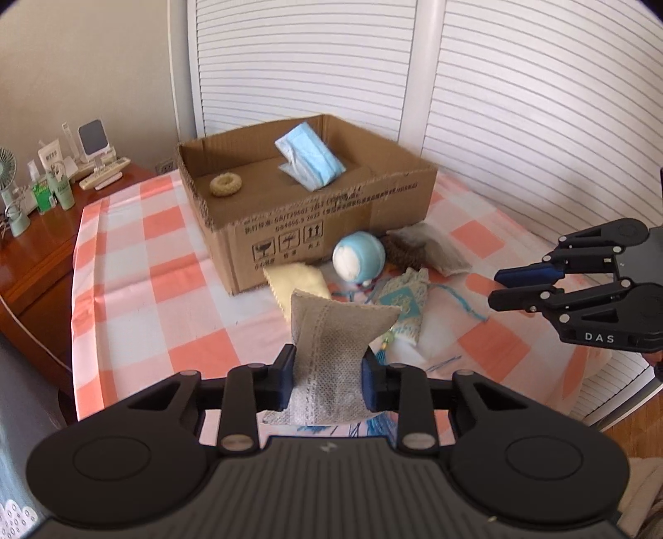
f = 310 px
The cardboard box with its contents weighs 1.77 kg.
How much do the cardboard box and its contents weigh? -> The box and its contents weigh 1.77 kg.
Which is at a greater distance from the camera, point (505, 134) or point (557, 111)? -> point (505, 134)
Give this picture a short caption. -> Gripper holding a woven pouch near a cardboard box
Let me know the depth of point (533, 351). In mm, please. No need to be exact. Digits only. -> 236
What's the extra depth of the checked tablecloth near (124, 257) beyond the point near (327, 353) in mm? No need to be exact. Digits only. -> 165
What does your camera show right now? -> A black gripper is holding a small woven pouch over a checked-cloth table with an open cardboard box and a few soft items on it.
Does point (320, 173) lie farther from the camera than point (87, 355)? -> yes
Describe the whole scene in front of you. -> A black gripper holds a small woven beige-grey pouch above a table with a pink-and-white checked cloth. On the table are an open cardboard box with a blue face mask and a tan ring in it, and a pile of small soft items including a blue-and-white ball. White louvred doors stand behind, a wooden cabinet with bottles and a small fan is on the left, and another black gripper reaches in from the right.
